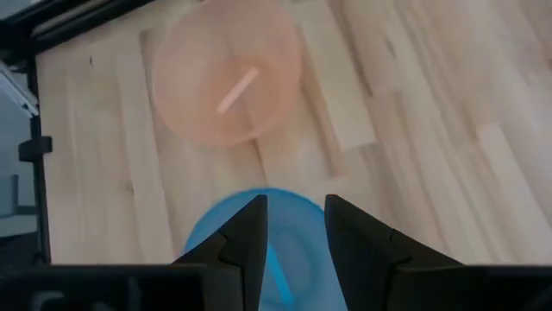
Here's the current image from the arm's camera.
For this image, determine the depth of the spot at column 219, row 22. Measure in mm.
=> 393 millimeters
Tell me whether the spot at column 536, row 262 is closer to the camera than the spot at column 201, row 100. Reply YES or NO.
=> YES
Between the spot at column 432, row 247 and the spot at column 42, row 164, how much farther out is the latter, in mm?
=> 135 millimeters
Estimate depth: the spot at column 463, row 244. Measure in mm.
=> 284 millimeters
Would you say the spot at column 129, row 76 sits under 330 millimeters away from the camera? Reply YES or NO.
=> NO
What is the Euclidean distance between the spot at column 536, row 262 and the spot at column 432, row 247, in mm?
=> 92 millimeters
